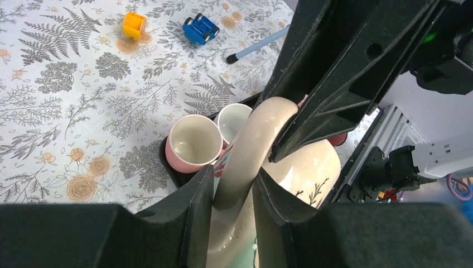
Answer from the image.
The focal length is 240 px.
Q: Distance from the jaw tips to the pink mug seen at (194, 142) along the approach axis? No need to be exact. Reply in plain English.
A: The forward distance from the fingertips along the approach axis to the pink mug seen at (194, 142) is 0.19 m.
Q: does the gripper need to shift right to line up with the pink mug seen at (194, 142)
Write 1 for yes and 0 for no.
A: 0
